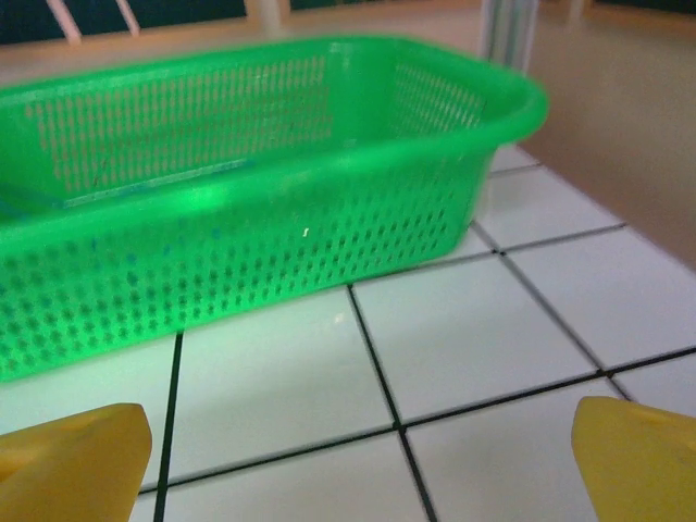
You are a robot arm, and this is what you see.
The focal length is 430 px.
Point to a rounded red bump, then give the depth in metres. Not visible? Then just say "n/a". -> n/a
Tell me the distance between the camera and the green basket at (327, 228). Roughly is fine. Not visible? Then just say "n/a". -> 0.21 metres.
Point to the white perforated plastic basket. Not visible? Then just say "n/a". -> n/a
